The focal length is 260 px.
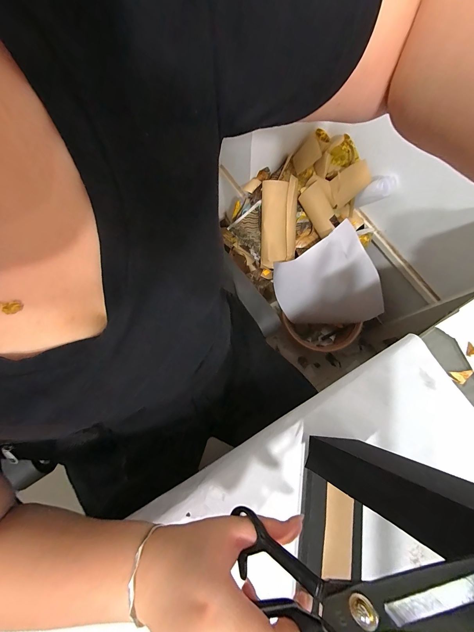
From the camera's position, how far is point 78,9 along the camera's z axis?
0.142m

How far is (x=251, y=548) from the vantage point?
224mm

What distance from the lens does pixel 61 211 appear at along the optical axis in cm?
16.9

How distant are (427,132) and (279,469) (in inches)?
14.69

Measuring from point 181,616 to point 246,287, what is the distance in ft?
1.582

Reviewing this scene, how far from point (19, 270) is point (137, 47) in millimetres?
157

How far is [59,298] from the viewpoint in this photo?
7.97 inches

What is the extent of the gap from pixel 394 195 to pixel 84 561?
86.5 cm

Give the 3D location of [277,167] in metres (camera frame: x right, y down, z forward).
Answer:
(0.117, -0.423, 0.743)

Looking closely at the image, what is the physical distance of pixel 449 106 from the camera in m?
0.157

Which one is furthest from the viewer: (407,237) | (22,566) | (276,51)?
(407,237)

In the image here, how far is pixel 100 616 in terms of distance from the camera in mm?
223

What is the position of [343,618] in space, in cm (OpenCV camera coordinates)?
(6.6, 18.7, 16.1)

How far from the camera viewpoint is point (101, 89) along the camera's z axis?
0.173 m

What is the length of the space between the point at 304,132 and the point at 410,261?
1.466ft

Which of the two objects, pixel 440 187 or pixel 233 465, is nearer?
pixel 233 465

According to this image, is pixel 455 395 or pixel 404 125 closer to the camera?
pixel 404 125

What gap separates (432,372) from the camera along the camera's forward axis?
1.189ft

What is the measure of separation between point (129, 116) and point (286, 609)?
37.4 centimetres

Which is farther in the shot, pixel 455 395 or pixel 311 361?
pixel 311 361

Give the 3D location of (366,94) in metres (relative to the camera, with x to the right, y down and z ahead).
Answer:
(0.099, -0.170, 0.199)

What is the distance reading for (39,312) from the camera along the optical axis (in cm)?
19.8

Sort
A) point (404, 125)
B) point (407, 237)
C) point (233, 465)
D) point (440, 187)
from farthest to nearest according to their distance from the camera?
point (407, 237) > point (440, 187) > point (233, 465) > point (404, 125)
